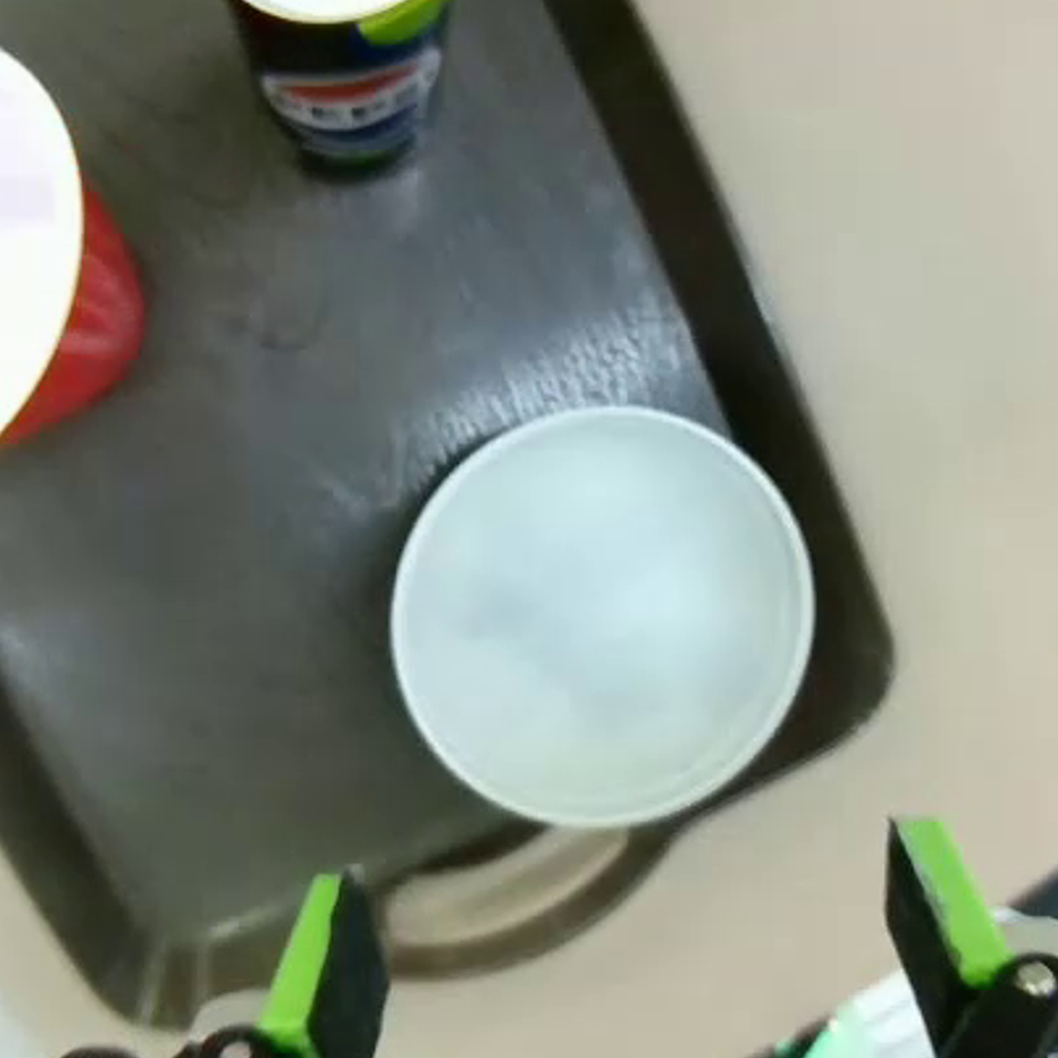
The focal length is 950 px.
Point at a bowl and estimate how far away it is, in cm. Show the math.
Location: (605, 618)
Edge pixels: (601, 408), (601, 828)
Apparent span = 828 - 408 = 420 px
Physical span ≈ 12.2 cm
Depth = focal length × physical span / apparent span = 950 × 12.2 / 420 = 27.6 cm
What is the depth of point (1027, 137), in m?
0.32
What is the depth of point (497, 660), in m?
0.28
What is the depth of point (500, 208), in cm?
29.3
